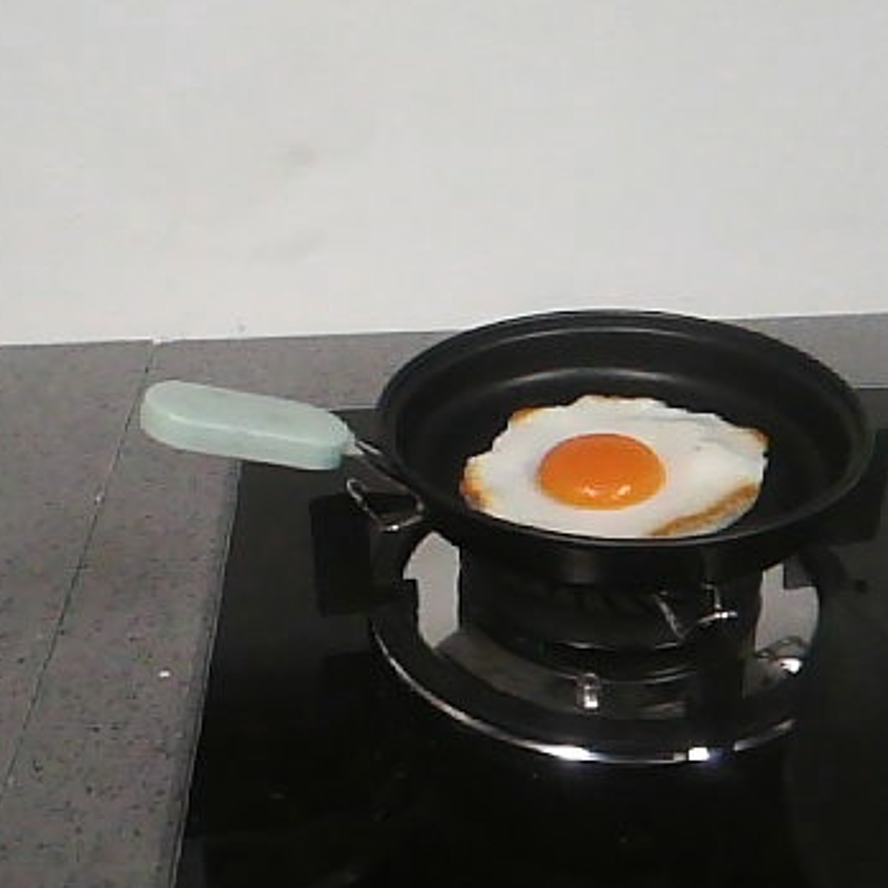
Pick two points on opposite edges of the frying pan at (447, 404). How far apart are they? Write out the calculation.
True span ~ 22.6 cm
Opposite edges: (141, 405), (865, 470)
Span in the image = sqrt((865 - 141)**2 + (470 - 405)**2) = 727 px
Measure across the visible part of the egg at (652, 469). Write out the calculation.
True span ~ 9.9 cm
Opposite edges: (469, 456), (762, 477)
Span in the image = sqrt((762 - 469)**2 + (477 - 456)**2) = 294 px
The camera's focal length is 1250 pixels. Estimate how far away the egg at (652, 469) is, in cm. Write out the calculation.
Depth = focal length * true span / span in the image = 1250 * 9.9 / 294 = 42.1 cm
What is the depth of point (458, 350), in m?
0.48
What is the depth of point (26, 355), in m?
0.70
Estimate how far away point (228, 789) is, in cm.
39.7
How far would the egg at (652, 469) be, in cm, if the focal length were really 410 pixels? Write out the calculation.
Depth = focal length * true span / span in the image = 410 * 9.9 / 294 = 13.8 cm
